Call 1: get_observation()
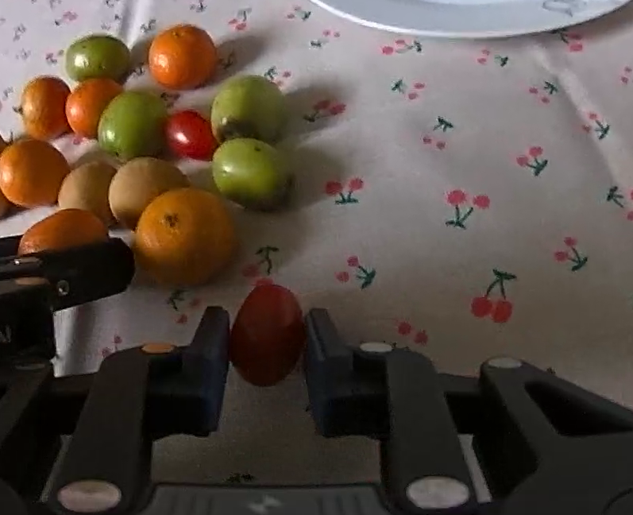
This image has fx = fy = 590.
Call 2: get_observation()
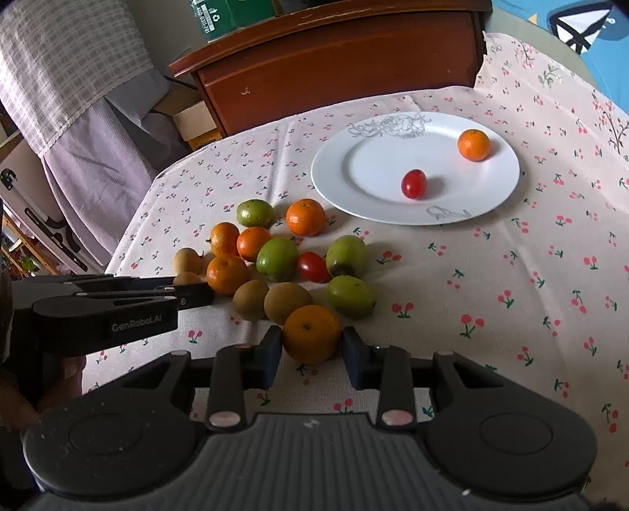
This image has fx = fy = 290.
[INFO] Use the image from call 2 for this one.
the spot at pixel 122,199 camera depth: 22.0 in
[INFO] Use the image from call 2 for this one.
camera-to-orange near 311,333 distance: 5.4 in
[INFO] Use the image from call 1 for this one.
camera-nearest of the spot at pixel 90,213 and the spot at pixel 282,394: The spot at pixel 282,394
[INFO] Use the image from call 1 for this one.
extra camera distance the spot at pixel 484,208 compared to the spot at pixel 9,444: 4.9 in
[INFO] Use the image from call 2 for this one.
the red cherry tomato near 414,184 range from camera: 8.5 in
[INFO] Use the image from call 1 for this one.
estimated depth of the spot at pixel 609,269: 6.6 in
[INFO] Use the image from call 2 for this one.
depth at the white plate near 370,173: 10.5 in
